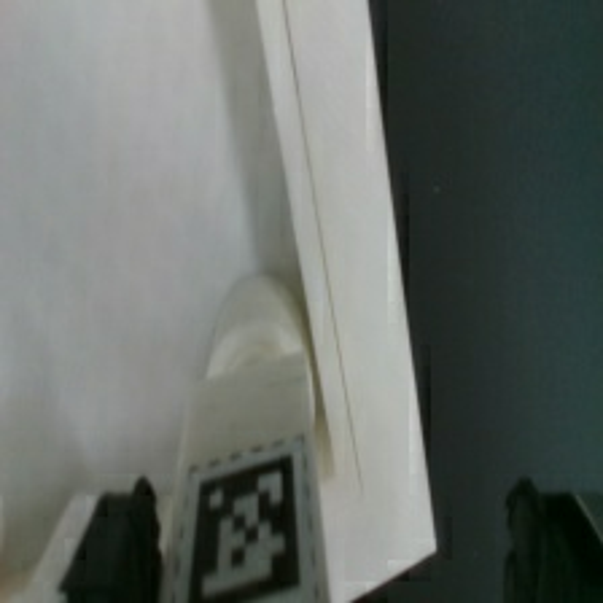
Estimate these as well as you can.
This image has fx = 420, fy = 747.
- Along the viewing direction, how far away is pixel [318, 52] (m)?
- about 0.110 metres
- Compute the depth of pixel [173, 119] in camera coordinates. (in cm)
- about 13.5 centimetres
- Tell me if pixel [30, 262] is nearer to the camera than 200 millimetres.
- yes
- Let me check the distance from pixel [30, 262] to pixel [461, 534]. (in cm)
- about 16.7 centimetres
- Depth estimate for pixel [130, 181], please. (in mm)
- about 138 millimetres
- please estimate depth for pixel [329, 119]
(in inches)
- about 4.5 inches
